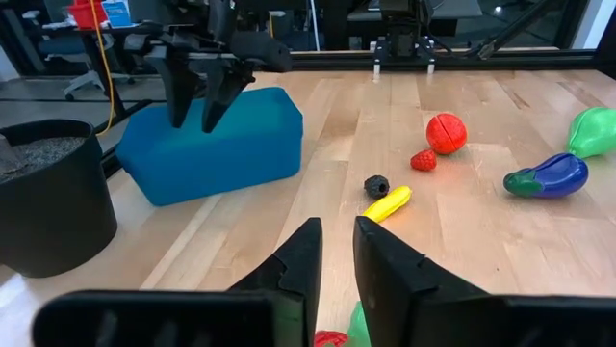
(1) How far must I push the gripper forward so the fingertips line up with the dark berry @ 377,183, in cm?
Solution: Approximately 18.4 cm
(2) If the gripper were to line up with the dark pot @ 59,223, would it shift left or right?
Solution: Left
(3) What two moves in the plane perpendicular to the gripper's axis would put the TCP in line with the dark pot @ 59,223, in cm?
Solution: Left 20.4 cm, then down 5.9 cm
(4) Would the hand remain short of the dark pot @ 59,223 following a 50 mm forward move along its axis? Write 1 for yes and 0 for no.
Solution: 1
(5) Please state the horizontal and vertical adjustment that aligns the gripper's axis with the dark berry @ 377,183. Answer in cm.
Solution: Right 5.4 cm, then down 5.4 cm
